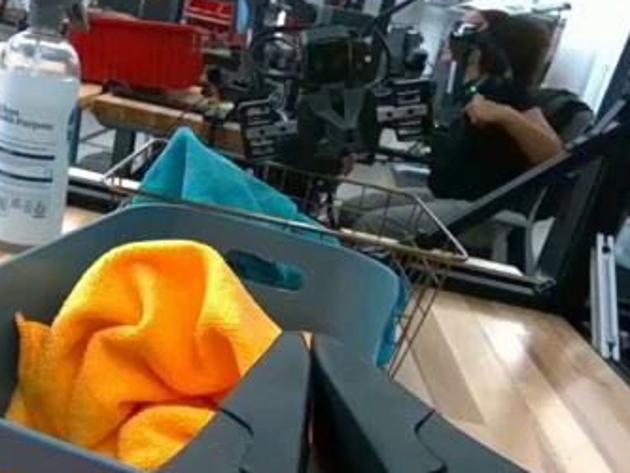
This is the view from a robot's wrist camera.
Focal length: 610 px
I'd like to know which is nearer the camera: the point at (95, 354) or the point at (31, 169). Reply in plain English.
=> Looking at the point at (95, 354) and the point at (31, 169), what sits nearer the lens is the point at (95, 354).
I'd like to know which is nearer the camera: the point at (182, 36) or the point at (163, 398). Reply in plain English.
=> Looking at the point at (182, 36) and the point at (163, 398), what sits nearer the lens is the point at (163, 398).
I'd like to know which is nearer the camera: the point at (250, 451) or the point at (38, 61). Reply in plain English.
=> Looking at the point at (250, 451) and the point at (38, 61), what sits nearer the lens is the point at (250, 451).
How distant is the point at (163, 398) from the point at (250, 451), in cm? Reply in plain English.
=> The actual distance between the point at (250, 451) and the point at (163, 398) is close to 22.9 cm.
